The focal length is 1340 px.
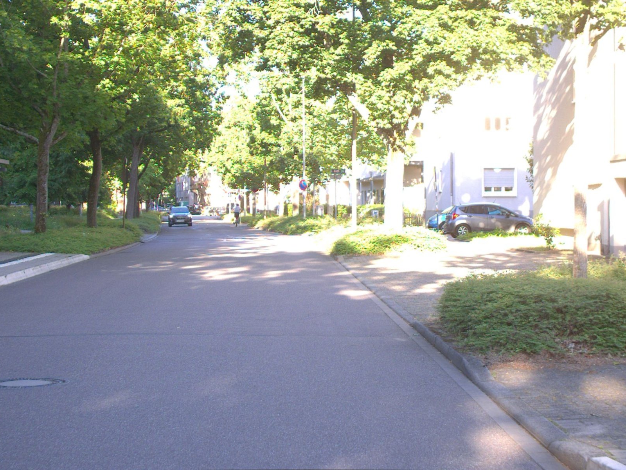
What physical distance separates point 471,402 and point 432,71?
26.4m

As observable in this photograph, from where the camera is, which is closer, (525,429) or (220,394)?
(525,429)

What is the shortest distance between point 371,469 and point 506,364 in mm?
4382

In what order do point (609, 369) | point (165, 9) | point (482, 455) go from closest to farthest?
point (482, 455), point (609, 369), point (165, 9)

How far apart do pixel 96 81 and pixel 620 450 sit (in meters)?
32.4

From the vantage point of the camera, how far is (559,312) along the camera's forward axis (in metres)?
13.0

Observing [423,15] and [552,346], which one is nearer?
[552,346]

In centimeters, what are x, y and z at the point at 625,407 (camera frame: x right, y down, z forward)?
(245, 135, 1056)

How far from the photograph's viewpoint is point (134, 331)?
16502 mm

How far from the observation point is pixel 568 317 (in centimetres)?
1309

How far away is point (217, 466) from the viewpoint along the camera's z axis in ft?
28.0

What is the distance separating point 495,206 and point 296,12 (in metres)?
25.7

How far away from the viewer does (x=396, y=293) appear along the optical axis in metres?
23.4

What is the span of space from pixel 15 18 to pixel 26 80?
7.70ft

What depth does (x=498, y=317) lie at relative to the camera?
1327 cm

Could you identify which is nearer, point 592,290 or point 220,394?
point 220,394

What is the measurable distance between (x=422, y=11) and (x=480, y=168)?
35201 millimetres

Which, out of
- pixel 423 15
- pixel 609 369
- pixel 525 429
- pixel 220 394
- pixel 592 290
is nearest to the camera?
pixel 525 429

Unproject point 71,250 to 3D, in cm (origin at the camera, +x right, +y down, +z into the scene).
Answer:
(-662, 43, 3665)

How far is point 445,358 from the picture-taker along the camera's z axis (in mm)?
14308

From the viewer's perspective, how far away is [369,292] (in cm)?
2365

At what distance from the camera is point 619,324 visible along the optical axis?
12823 millimetres

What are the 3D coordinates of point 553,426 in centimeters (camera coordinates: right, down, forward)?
(176, 139, 981)
